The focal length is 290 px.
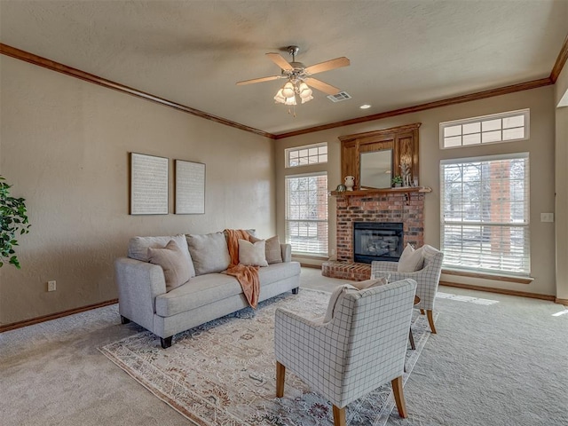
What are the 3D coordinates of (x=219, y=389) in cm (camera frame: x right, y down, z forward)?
(-44, 120, 199)

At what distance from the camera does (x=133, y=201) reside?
403cm

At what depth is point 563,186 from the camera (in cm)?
369

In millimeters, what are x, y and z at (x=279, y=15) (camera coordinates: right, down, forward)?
(-42, -1705, 2523)

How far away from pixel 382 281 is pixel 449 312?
2300mm

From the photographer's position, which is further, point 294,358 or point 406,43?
point 406,43

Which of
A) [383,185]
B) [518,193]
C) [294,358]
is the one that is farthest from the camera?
[383,185]

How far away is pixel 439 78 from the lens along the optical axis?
12.6ft

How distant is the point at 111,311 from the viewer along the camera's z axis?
3.51 metres

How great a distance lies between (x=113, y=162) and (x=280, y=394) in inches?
137

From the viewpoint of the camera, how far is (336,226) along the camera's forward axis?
5785 millimetres

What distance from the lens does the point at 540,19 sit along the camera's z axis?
102 inches

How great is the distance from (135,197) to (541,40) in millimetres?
5020

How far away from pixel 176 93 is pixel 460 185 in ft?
14.7

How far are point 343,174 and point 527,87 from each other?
293 cm

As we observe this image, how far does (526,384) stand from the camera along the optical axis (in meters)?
2.02

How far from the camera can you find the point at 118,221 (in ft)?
12.8

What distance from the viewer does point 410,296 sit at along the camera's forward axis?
1.64 m

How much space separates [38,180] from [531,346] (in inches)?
202

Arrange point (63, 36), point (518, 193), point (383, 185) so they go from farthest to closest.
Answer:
1. point (383, 185)
2. point (518, 193)
3. point (63, 36)

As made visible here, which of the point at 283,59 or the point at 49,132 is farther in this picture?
the point at 49,132

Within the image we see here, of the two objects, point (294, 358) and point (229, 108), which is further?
point (229, 108)

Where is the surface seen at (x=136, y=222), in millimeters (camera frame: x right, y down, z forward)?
(-2068, 130, 4090)
